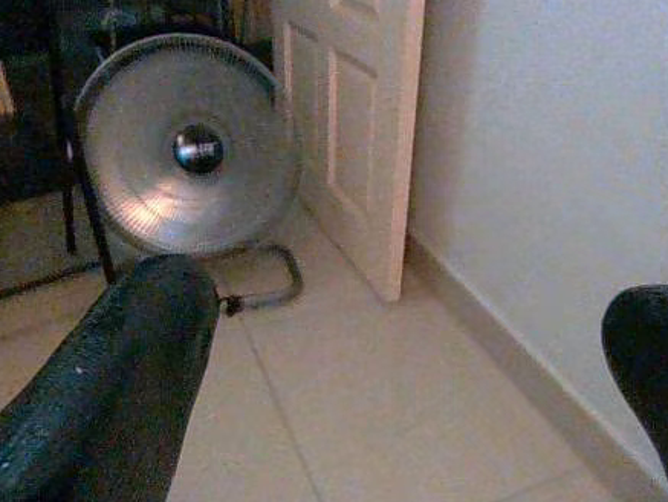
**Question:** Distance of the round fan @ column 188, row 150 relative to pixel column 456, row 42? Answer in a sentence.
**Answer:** The distance of pixel column 456, row 42 from the round fan @ column 188, row 150 is about 19.8 in.

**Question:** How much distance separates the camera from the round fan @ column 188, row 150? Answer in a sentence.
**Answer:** Looking through the camera, the round fan @ column 188, row 150 is about 44.0 in away.

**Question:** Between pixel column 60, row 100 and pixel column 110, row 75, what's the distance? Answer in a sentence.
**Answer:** The actual distance between pixel column 60, row 100 and pixel column 110, row 75 is close to 5.1 in.

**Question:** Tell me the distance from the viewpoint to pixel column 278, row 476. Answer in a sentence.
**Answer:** Pixel column 278, row 476 sits 36.5 in from the camera.

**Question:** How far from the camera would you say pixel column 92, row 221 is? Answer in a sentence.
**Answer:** Looking through the camera, pixel column 92, row 221 is about 42.4 in away.

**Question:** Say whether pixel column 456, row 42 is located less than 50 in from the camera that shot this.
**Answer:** Yes

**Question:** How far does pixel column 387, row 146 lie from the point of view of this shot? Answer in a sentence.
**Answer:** From the viewpoint of this photo, pixel column 387, row 146 is 44.7 in away.

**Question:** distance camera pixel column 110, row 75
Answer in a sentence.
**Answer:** Along the camera's viewing axis, pixel column 110, row 75 is 44.1 in out.

